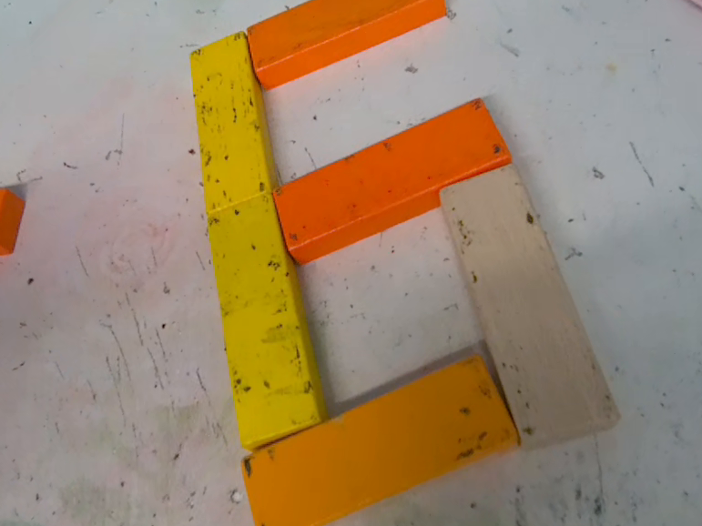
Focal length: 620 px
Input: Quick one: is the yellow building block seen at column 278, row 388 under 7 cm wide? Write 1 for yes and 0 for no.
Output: 1
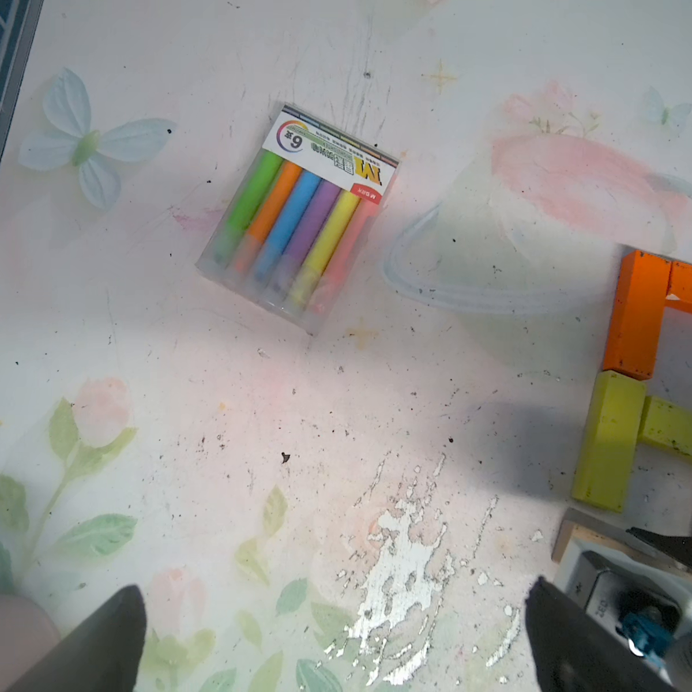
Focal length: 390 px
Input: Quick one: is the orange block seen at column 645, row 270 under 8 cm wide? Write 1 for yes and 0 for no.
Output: 1
